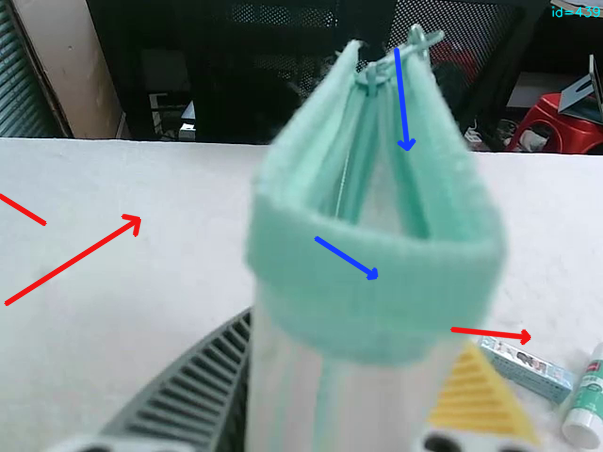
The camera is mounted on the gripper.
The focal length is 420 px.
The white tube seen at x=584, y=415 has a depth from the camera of 24.5 centimetres.
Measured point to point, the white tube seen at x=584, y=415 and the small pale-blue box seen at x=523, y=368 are 3.9 centimetres apart.
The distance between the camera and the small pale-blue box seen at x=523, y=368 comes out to 26.9 centimetres.
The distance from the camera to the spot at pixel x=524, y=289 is 34.3 centimetres.
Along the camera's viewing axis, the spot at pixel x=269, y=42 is 53.6 centimetres out.
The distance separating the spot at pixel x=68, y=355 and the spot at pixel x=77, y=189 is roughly 17.6 centimetres.
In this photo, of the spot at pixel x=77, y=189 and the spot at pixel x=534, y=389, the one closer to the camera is the spot at pixel x=534, y=389.
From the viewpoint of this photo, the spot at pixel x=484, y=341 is 28.4 centimetres away.
